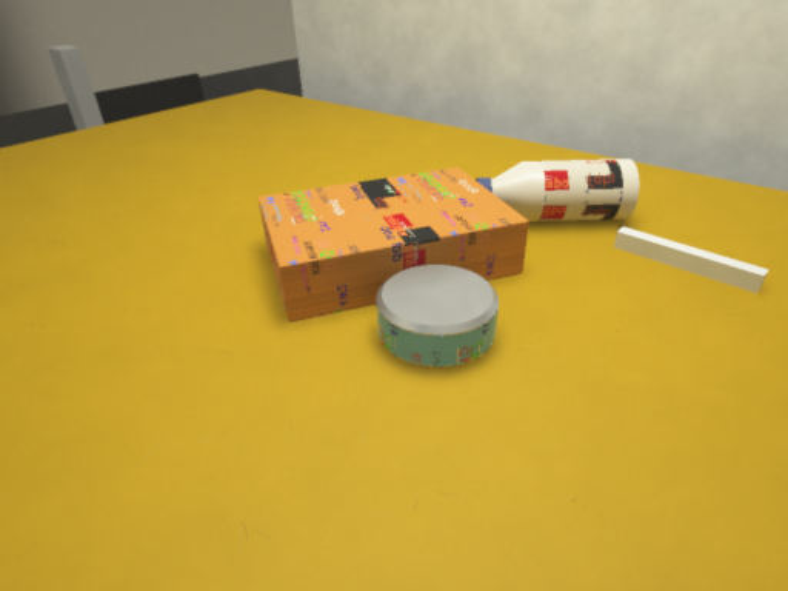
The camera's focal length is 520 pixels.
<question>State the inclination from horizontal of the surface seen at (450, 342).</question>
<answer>roughly 89°</answer>
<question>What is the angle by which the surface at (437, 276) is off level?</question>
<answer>roughly 0°</answer>
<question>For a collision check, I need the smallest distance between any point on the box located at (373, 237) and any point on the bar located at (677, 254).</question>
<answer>roughly 10.2 cm</answer>
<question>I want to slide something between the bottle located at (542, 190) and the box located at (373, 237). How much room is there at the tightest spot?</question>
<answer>roughly 0.5 cm</answer>
